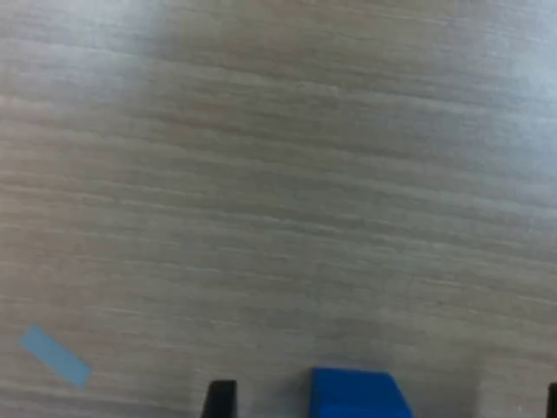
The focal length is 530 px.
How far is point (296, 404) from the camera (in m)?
0.169
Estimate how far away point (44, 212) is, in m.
0.160
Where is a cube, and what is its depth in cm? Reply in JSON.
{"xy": [359, 393], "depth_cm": 15.2}
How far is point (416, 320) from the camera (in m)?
0.168
